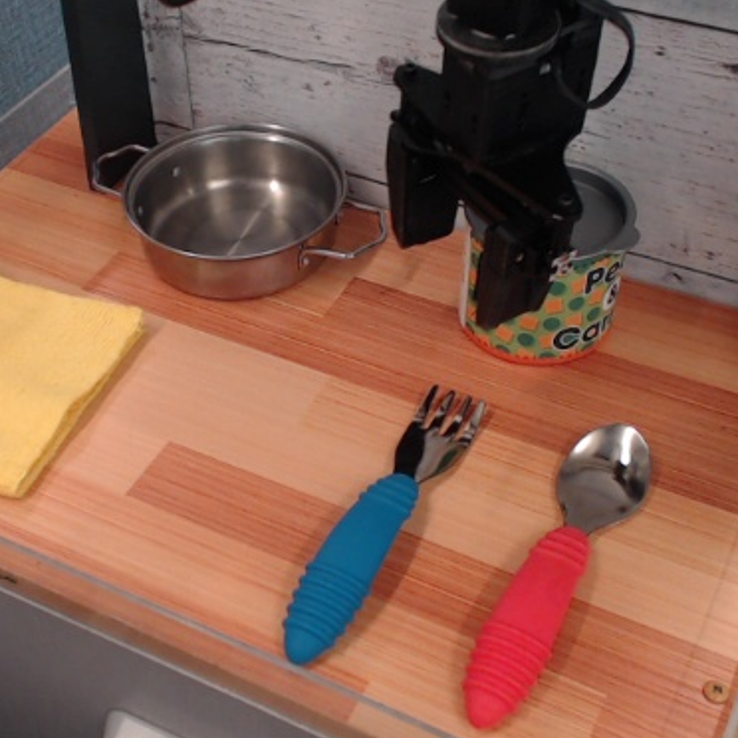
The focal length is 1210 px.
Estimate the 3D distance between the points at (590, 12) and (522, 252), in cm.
8.2
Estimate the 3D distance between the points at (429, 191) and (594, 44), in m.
0.09
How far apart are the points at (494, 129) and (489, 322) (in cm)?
7.3
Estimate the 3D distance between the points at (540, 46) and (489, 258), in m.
0.08
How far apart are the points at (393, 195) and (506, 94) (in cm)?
8.3
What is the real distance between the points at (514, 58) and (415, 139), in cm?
7.6
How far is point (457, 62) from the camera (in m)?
0.40
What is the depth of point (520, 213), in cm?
41.1
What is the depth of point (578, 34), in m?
0.40
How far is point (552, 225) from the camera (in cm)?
40.3
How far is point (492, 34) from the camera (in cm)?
38.3
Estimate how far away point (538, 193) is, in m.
0.40
